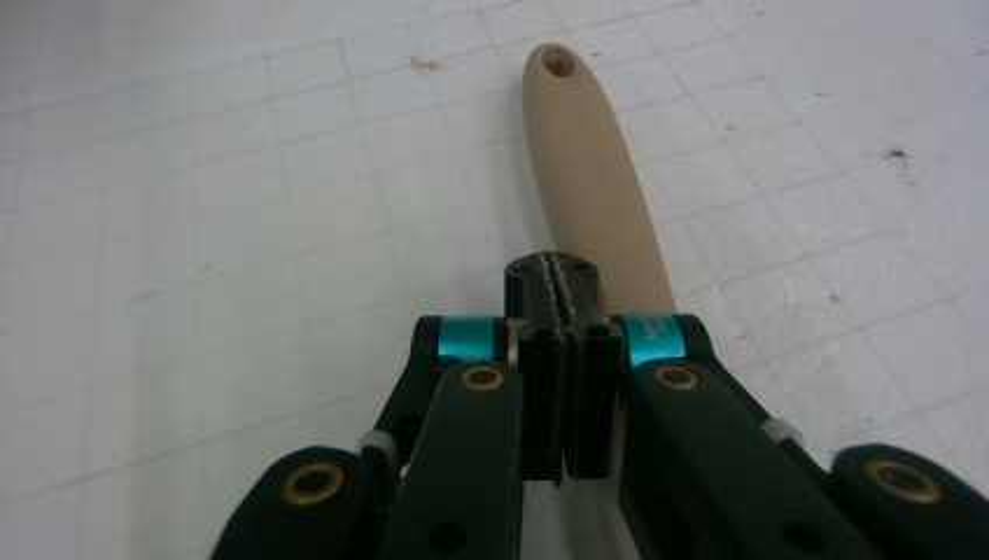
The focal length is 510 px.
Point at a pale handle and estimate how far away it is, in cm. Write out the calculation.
Pixel: (595, 208)
Endpoints: (542, 200), (633, 169)
Apparent size = sqrt((633 - 542)**2 + (200 - 169)**2) = 96 px
Actual size ~ 2.0 cm
Distance = focal length * actual size / apparent size = 510 * 2.0 / 96 = 10.6 cm
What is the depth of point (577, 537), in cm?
9.3
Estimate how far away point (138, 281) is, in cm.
12.4
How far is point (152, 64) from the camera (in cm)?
16.3
